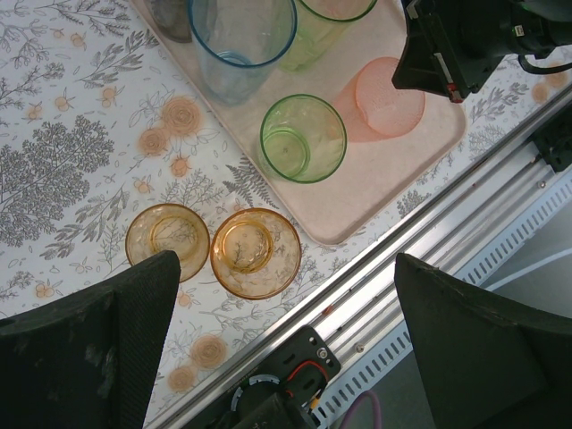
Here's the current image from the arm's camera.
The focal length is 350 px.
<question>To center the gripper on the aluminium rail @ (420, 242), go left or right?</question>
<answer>right</answer>
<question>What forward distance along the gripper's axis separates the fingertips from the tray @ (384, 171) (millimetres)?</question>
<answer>246</answer>
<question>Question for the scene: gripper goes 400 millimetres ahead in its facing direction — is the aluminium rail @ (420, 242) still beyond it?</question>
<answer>no</answer>
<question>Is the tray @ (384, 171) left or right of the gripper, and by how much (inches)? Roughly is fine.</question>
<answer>5 to the right</answer>
